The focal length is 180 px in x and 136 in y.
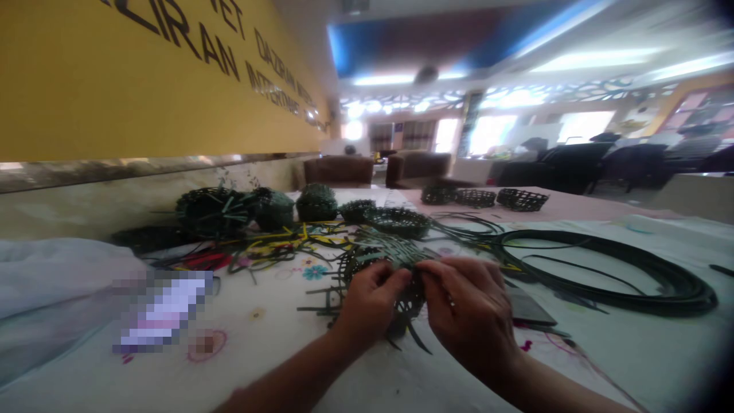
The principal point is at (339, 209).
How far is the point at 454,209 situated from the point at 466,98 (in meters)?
5.610

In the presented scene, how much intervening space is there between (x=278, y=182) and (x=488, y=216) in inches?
62.16

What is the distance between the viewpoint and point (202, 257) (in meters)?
0.516

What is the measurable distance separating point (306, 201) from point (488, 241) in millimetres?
622

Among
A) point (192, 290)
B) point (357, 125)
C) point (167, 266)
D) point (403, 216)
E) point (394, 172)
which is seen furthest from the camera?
point (357, 125)

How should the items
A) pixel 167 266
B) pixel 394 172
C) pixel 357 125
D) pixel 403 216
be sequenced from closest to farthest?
1. pixel 167 266
2. pixel 403 216
3. pixel 394 172
4. pixel 357 125

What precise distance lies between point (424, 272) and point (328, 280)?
0.267 meters

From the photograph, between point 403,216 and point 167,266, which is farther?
point 403,216

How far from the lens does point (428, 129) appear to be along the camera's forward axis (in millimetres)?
5219

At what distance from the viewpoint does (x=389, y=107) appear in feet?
14.248

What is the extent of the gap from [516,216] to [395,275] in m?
0.849

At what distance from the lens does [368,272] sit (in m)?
0.221

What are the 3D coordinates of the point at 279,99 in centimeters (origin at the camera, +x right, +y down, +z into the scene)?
(-56.2, -136.9, 166.8)

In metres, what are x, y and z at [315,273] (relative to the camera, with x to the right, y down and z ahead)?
(-0.058, 0.205, 0.440)

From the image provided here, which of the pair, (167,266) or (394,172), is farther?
(394,172)

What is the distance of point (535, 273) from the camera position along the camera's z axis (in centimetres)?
39.6

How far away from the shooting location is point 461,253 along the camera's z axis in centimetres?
49.0

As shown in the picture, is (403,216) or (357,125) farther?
(357,125)

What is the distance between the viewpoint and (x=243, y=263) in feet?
1.607

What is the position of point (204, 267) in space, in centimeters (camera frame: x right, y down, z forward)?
(-36.3, 20.4, 48.1)

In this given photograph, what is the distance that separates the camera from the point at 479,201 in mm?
856

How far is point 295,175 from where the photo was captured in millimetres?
2063

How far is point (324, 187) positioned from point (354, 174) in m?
1.207
